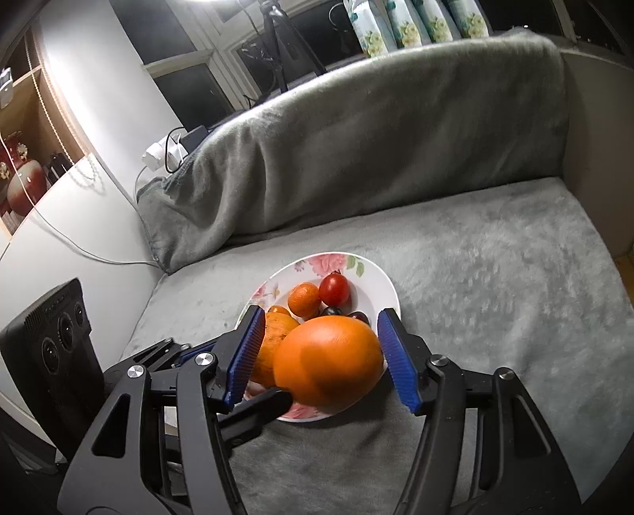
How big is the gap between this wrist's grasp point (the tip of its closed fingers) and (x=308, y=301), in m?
0.113

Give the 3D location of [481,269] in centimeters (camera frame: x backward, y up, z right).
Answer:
(-20.0, -1.9, 15.8)

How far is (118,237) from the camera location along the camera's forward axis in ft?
1.471

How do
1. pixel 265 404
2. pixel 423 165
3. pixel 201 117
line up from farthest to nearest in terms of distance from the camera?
1. pixel 201 117
2. pixel 423 165
3. pixel 265 404

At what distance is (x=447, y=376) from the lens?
0.209ft

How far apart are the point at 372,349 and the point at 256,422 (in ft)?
0.261

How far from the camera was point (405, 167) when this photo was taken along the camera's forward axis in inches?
11.25

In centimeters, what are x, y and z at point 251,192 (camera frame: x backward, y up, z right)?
(-35.4, 8.8, -10.4)

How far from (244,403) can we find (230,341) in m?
0.041

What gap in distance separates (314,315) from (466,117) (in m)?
0.282

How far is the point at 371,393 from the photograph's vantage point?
171 millimetres

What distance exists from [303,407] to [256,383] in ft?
0.194

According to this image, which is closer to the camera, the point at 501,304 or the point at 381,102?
the point at 501,304

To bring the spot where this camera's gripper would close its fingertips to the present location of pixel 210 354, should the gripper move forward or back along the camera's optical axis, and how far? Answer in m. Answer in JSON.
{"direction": "back", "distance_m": 0.052}

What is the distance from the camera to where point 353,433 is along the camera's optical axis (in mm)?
151

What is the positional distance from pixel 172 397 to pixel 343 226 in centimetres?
31.1

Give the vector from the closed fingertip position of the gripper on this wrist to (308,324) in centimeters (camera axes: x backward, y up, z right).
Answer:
(-2.4, -1.2, -0.8)

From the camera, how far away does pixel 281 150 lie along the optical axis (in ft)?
0.969

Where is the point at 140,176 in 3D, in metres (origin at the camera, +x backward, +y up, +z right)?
(-0.498, 0.196, -0.475)

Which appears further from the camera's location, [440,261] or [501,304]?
[440,261]

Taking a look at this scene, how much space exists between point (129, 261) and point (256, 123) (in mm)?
474

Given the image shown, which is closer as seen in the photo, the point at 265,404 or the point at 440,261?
the point at 265,404

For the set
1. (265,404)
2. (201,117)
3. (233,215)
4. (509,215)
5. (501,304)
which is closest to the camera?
(265,404)

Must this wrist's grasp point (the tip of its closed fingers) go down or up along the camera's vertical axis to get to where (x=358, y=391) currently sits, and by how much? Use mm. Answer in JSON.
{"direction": "down", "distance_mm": 51}

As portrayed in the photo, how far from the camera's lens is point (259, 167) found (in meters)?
0.323

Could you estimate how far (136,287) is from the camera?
1.572 ft

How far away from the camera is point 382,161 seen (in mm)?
285
